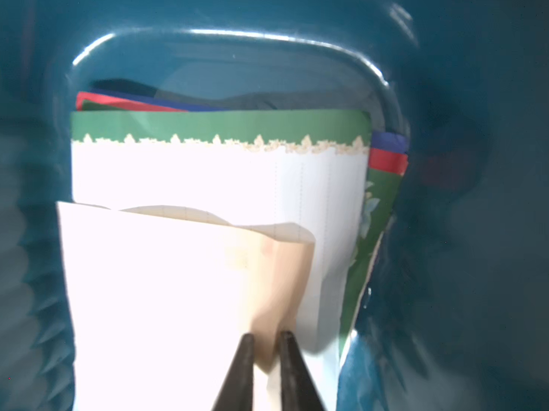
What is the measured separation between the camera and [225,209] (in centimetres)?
9.0

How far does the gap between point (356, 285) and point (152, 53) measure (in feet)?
0.367

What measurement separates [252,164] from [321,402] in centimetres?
6.6

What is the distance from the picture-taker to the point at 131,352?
4.40 inches

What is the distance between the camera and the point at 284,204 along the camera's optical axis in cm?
8.7

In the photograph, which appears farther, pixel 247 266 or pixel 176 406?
pixel 176 406

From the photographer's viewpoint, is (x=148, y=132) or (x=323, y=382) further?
(x=323, y=382)

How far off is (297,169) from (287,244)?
2.5 cm

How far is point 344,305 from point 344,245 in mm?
25

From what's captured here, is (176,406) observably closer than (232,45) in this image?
No

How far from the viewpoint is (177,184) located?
0.089 metres

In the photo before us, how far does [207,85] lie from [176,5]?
2.3cm

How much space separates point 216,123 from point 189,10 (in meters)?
0.035

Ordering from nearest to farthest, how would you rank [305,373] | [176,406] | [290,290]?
1. [305,373]
2. [290,290]
3. [176,406]

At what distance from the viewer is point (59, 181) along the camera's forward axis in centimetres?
10.6

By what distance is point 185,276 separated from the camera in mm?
98

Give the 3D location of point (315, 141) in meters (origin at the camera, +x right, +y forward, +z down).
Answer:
(0.013, 0.081, -0.019)

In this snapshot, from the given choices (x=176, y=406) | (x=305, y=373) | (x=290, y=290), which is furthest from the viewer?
(x=176, y=406)

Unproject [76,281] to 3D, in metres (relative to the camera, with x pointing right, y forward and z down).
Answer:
(-0.085, 0.106, 0.030)

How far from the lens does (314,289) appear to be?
0.095m

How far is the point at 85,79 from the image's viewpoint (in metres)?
0.093

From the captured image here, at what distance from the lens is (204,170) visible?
0.284 ft

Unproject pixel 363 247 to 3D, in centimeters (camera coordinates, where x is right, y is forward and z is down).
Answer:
(3.4, 9.8, 1.5)
